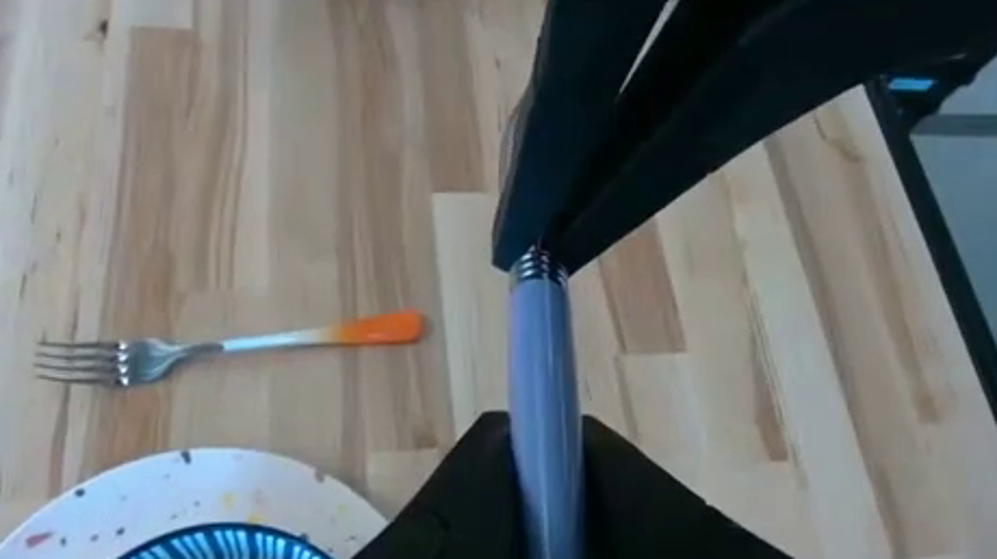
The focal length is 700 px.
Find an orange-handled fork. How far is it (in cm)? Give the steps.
Pixel: (232, 345)
Edges: (35, 368), (424, 335)
Apparent size = sqrt((424 - 35)^2 + (368 - 335)^2) = 390 px
Real size: about 17.7 cm
Depth = focal length * real size / apparent size = 700 * 17.7 / 390 = 31.8 cm
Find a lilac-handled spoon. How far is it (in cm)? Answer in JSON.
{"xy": [542, 345], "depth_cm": 9.3}
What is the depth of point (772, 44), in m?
0.08
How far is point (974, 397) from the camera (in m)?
0.40
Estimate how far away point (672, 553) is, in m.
0.06
